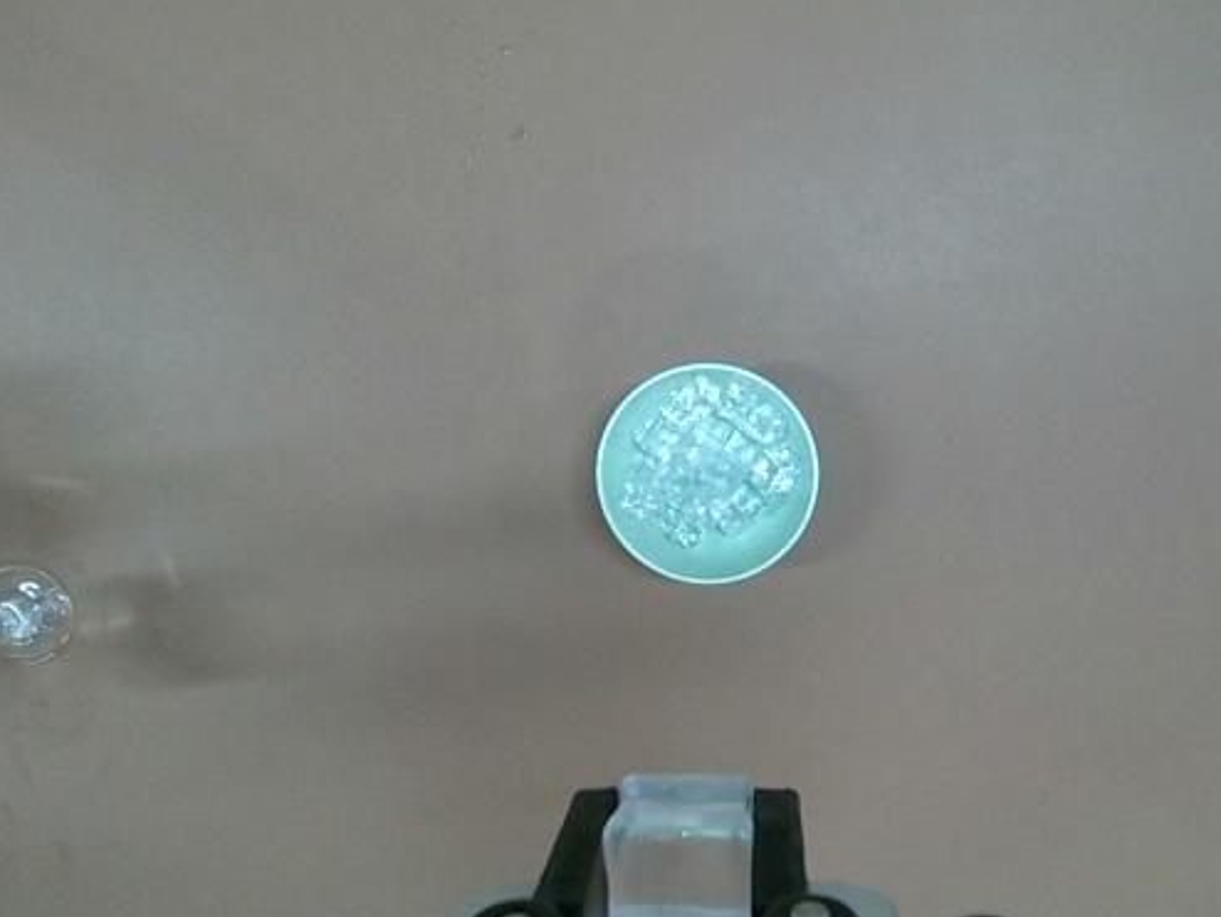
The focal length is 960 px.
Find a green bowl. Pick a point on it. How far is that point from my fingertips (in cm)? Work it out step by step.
Where the fingertips would meet: pixel (684, 841), depth ~ 16.4 cm
Green bowl: pixel (722, 562), depth ~ 60.2 cm
Forward = object depth - fingertip depth = 60.2 - 16.4 = 43.8 cm
Right of the fingertips ~ -0.4 cm
Down from the fingertips ~ -1.6 cm
Distance = sqrt(forward**2 + right**2 + down**2) = sqrt(43.8**2 + (-0.4)**2 + (-1.6)**2) = 43.8 cm
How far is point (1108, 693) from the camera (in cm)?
65.0
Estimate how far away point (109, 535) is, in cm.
64.4
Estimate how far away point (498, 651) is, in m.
0.65
